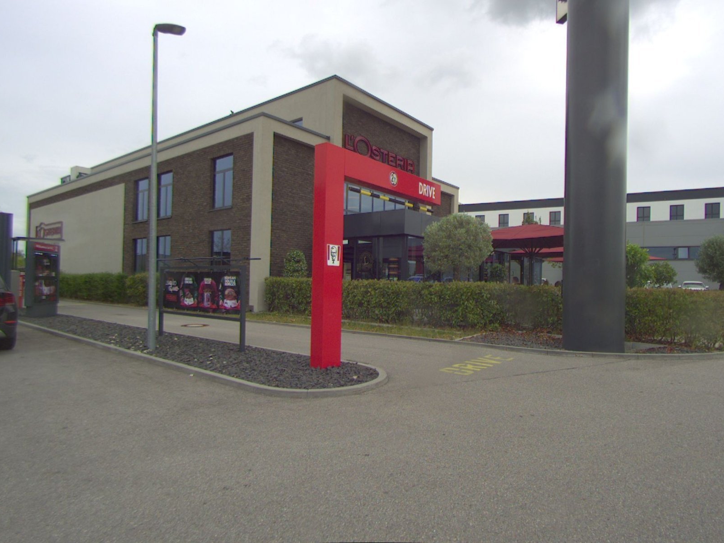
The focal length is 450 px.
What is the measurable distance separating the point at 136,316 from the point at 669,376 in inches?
551

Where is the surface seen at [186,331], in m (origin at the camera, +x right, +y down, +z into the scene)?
(-4.15, 1.36, 10.70)

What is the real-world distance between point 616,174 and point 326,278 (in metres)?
6.54

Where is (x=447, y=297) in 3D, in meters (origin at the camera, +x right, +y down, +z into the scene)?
(2.21, 0.63, 11.40)

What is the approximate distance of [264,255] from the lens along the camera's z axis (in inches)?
654

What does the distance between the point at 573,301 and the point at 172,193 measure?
1769 cm

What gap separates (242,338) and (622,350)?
7496 millimetres

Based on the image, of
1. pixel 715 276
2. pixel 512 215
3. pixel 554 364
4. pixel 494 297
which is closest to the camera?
pixel 554 364

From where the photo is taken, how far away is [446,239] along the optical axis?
12.2m

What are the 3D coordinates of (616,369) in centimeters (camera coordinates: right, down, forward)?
(397, 146, 683)

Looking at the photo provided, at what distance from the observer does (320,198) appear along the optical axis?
6574mm

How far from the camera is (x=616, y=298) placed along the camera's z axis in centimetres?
894

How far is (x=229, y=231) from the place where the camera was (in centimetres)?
1741

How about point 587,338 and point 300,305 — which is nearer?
point 587,338

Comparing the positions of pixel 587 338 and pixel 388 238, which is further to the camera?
pixel 388 238

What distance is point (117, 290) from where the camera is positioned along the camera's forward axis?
71.3 feet

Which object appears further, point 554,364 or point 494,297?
point 494,297

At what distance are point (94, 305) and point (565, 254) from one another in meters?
18.8

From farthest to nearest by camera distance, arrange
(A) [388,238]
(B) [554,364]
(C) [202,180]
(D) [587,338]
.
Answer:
(A) [388,238]
(C) [202,180]
(D) [587,338]
(B) [554,364]

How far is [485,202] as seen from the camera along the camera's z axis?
77.0 meters

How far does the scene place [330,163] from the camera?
6.69 metres

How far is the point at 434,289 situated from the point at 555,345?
323cm

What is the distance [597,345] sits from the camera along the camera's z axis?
8.85 m
